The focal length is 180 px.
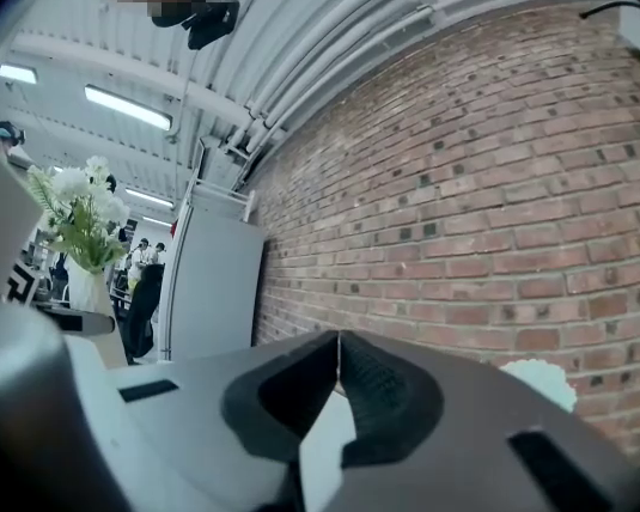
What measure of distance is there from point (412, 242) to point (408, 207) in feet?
0.390

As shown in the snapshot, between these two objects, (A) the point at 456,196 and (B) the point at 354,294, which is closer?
(A) the point at 456,196

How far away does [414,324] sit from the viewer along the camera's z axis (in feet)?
1.478

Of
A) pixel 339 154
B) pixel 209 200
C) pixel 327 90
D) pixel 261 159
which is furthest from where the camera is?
pixel 261 159

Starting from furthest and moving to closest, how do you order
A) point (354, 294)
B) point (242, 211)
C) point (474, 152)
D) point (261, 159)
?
point (261, 159)
point (242, 211)
point (354, 294)
point (474, 152)

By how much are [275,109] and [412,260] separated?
155.8cm

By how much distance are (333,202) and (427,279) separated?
0.548 m

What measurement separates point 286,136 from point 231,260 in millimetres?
1394

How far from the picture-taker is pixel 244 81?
1.234m

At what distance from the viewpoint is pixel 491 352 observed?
286 mm

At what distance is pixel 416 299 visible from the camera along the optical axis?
0.458m

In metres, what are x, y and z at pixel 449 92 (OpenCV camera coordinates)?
(0.480, -0.618, 0.418)

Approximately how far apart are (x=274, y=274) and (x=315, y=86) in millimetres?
1344

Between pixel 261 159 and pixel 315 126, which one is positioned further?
pixel 261 159

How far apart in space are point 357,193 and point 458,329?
606mm

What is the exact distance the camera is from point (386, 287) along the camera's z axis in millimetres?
540

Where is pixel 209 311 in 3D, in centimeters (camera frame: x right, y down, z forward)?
(-62.8, 32.3, 95.0)

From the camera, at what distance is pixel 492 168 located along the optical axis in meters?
0.324

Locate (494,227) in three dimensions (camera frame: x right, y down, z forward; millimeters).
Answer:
(426, -60, 320)

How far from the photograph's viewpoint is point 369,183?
0.670 meters

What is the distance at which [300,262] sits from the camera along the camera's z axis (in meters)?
0.933

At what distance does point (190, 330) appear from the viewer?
86.9 centimetres

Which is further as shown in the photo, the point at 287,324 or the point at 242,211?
the point at 242,211
